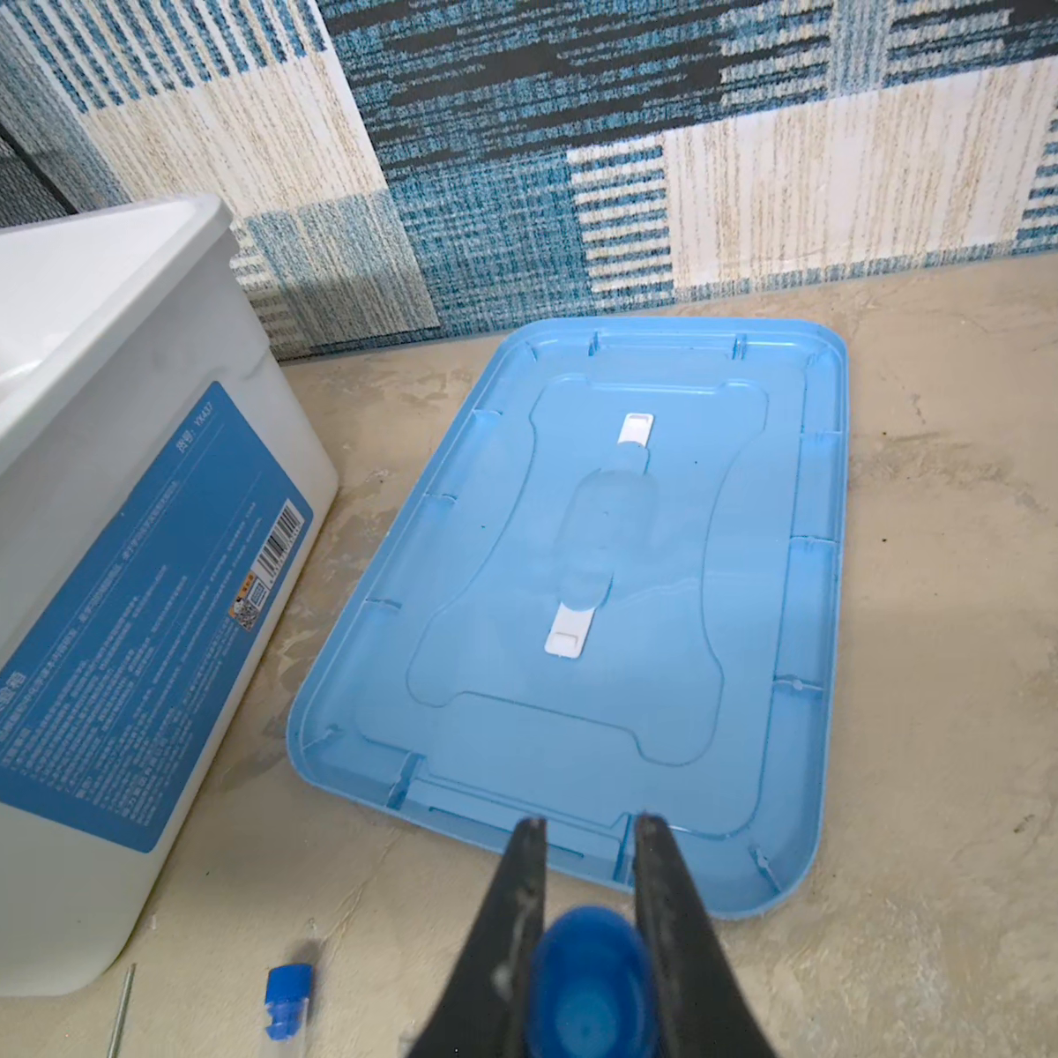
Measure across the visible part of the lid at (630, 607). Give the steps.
True size ~ 25.3 cm
Opposite edges: (360, 584), (835, 625)
Size in the image = sqrt((835 - 360)**2 + (625 - 584)**2) = 477 px
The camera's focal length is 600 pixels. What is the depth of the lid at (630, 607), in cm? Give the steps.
Distance from the camera = focal length * true size / size in the image = 600 * 25.3 / 477 = 31.8 cm
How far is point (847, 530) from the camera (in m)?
0.313
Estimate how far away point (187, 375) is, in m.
0.277
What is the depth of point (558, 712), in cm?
27.6
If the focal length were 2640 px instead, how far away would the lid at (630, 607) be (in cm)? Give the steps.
Distance from the camera = focal length * true size / size in the image = 2640 * 25.3 / 477 = 140.0 cm
